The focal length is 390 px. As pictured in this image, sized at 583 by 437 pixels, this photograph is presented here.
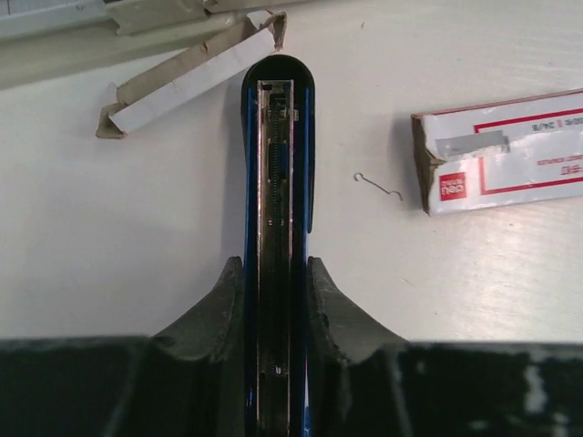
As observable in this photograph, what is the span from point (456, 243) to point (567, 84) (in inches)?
3.09

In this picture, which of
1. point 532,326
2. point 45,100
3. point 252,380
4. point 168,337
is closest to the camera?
point 168,337

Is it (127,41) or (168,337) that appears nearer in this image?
(168,337)

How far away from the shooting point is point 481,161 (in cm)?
14.6

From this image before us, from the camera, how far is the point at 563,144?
0.14 m

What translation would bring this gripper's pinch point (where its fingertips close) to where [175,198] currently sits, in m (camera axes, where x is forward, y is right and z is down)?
(0.022, -0.046, -0.028)

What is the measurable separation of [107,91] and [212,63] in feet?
0.18

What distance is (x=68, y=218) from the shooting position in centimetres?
17.5

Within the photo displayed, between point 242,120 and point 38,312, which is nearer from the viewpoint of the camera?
point 242,120

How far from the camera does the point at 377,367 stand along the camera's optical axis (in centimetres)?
4.6

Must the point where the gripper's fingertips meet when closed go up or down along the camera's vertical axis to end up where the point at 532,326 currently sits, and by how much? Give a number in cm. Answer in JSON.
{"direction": "down", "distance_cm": 2.4}

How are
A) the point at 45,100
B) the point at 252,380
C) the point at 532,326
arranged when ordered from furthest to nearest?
the point at 45,100
the point at 532,326
the point at 252,380

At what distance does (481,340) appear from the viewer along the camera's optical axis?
0.514 ft

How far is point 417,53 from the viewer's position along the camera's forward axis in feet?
0.54

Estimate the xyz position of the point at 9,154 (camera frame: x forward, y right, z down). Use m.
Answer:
(0.179, -0.132, -0.030)

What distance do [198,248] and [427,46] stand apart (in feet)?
0.42

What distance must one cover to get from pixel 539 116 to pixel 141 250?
16.7 cm

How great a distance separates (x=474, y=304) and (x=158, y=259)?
133 mm

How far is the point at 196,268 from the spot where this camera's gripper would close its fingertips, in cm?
4.1

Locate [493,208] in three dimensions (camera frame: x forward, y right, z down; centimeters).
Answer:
(16.0, 8.1, -0.4)

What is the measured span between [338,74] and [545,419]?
0.517ft

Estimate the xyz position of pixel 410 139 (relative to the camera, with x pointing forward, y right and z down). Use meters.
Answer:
(0.164, 0.049, -0.033)

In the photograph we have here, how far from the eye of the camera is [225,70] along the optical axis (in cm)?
15.9

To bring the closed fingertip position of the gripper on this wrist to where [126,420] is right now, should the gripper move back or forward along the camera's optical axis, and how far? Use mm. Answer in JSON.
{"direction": "back", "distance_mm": 108}

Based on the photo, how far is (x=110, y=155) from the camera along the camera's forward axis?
0.574 ft

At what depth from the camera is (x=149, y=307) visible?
170 millimetres

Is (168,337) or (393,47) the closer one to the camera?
(168,337)
